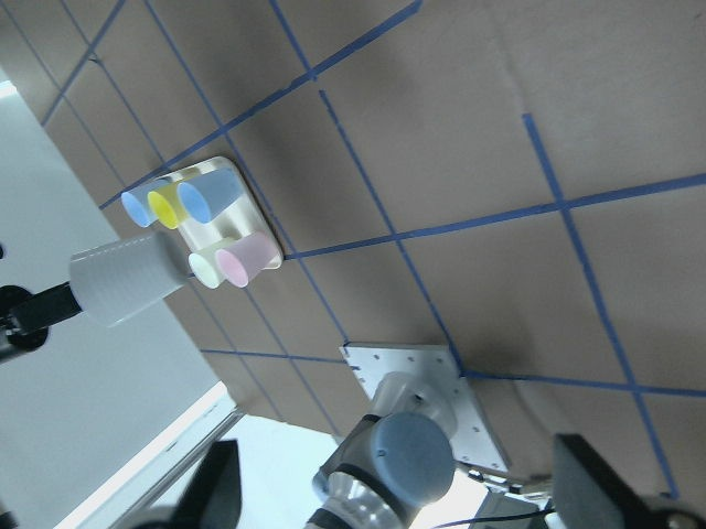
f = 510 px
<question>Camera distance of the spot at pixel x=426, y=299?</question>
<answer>73.6cm</answer>
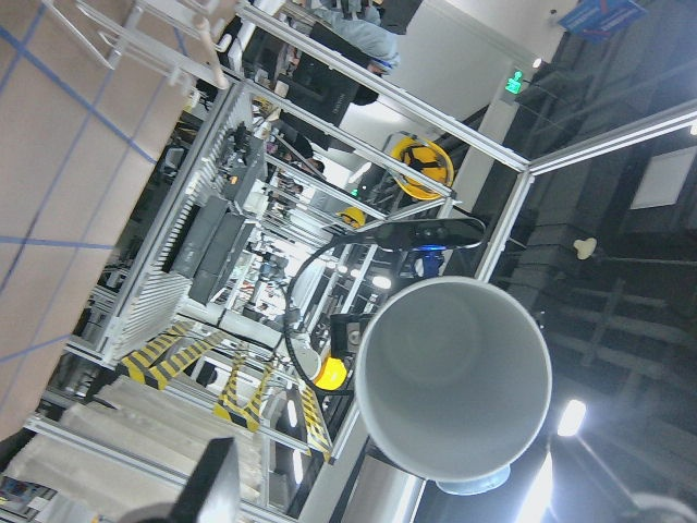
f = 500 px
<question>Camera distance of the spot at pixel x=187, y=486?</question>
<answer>11.8cm</answer>
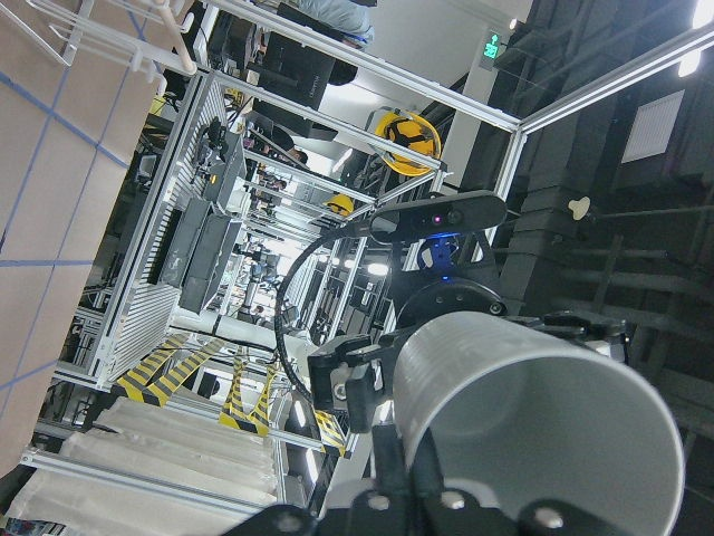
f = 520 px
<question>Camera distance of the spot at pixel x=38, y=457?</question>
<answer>113.7cm</answer>
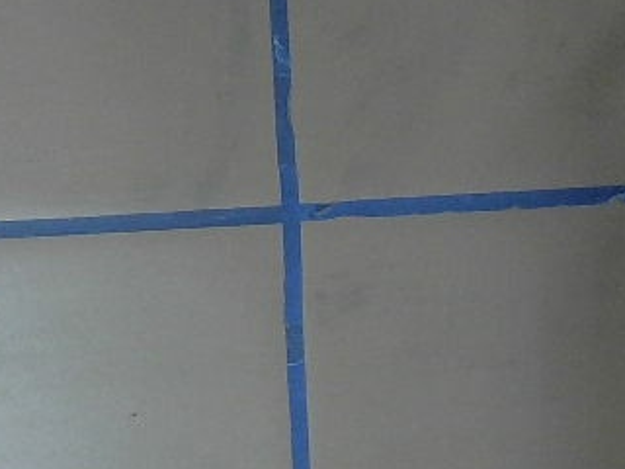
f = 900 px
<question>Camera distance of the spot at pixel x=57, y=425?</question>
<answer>50.1cm</answer>
